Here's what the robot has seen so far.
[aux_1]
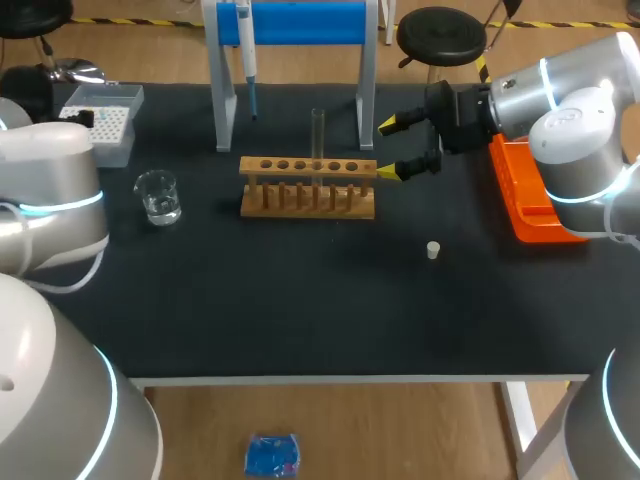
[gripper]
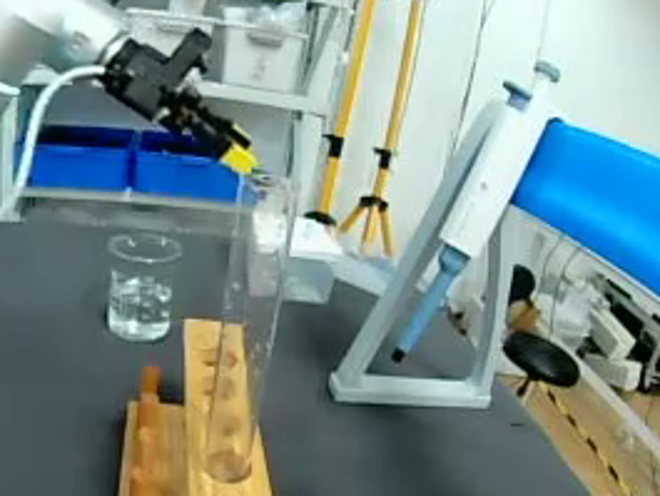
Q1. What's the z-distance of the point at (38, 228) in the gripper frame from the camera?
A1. approximately 66.3 cm

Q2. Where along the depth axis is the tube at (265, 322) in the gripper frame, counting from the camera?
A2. approximately 18.2 cm

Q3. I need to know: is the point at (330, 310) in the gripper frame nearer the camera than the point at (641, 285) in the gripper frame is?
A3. no

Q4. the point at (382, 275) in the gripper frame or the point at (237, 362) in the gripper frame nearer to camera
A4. the point at (237, 362) in the gripper frame

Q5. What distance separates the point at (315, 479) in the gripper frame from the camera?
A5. approximately 33.1 cm

